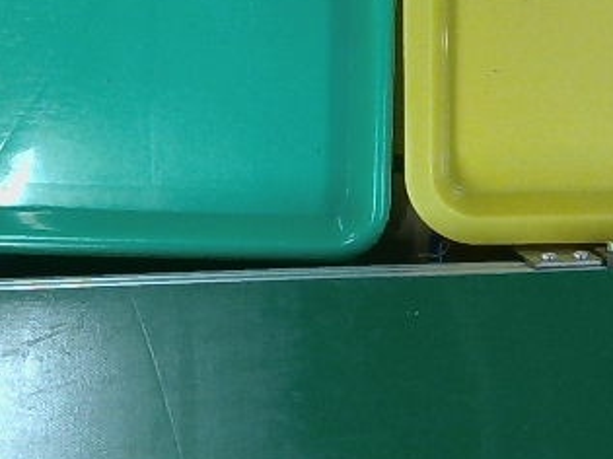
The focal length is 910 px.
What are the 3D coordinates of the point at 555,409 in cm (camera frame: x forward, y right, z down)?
(42.1, 11.6, 8.4)

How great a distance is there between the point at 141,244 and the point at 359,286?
4.87 inches

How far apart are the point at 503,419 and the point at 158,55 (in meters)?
0.253

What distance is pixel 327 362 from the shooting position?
0.423m

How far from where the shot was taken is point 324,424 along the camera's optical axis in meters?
0.428

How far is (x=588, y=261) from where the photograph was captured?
41.3 cm

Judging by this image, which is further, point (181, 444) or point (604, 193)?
point (604, 193)

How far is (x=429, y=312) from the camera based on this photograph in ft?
1.368

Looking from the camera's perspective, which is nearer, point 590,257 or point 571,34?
point 590,257

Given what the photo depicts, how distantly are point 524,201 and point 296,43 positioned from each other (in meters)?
0.145

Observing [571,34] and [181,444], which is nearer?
[181,444]

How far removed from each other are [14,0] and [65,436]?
0.736 feet

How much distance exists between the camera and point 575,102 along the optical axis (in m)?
0.470

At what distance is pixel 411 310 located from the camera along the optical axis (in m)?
0.417

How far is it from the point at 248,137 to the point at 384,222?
86mm

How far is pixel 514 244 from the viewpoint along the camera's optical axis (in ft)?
1.488

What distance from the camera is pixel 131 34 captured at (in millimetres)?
476

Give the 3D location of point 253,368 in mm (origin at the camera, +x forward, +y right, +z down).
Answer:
(426, -24, 65)

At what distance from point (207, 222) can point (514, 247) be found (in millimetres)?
162

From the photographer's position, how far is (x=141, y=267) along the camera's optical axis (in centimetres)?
49.2

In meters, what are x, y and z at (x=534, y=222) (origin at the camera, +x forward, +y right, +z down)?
(0.452, 0.115, -0.003)
